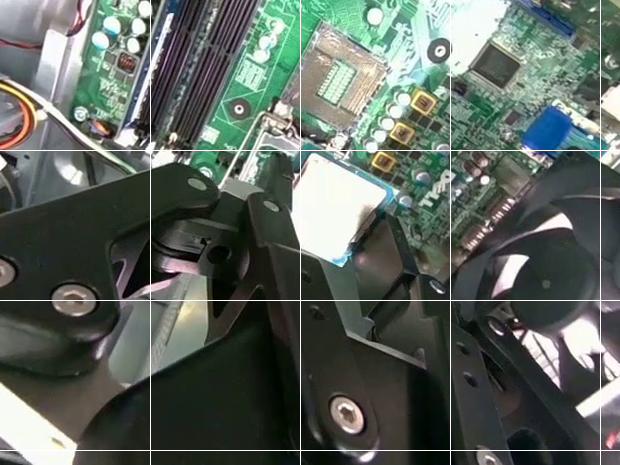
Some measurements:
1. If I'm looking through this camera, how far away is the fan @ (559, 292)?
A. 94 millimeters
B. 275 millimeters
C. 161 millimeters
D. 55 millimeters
C
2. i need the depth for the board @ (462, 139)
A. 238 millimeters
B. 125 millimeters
A
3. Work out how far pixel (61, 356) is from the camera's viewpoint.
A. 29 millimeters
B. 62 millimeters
B
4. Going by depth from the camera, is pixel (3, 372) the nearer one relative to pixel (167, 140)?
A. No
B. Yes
B
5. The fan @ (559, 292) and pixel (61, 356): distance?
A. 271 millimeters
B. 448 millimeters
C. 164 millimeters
C
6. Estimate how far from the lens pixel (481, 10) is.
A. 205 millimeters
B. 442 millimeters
A
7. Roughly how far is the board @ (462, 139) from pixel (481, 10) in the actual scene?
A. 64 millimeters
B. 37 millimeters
A
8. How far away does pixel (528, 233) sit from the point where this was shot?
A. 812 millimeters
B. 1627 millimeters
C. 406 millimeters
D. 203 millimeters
D
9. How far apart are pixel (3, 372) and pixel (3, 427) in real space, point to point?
10 millimeters
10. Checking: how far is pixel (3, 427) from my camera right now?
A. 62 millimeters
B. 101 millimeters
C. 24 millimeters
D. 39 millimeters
A
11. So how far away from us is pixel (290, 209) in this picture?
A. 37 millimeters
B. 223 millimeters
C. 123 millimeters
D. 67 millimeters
C
